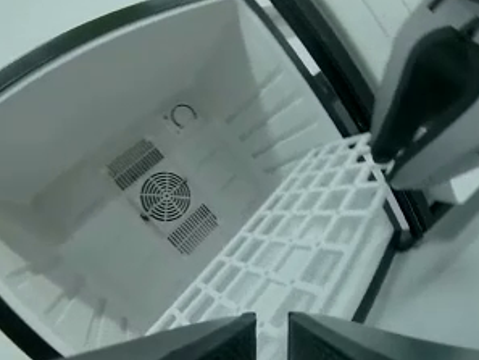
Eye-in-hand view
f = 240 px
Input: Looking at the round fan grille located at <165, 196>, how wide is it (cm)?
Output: Roughly 7.9 cm.
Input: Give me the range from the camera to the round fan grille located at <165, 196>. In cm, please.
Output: Close to 38.3 cm.
